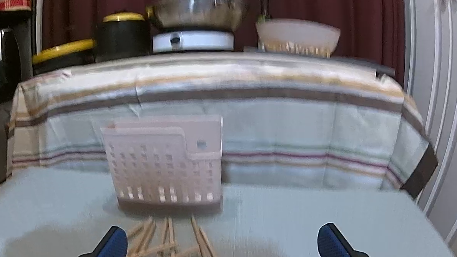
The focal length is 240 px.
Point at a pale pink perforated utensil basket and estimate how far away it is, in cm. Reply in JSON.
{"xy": [165, 166], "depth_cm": 33.6}
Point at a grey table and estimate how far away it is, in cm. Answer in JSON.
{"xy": [299, 253], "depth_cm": 29.0}
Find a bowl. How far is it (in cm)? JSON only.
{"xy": [298, 35], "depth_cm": 47.1}
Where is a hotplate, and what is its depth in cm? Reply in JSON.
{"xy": [201, 41], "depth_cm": 56.6}
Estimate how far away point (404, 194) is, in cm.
40.0
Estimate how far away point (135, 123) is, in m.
0.371
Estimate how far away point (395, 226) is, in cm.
31.5
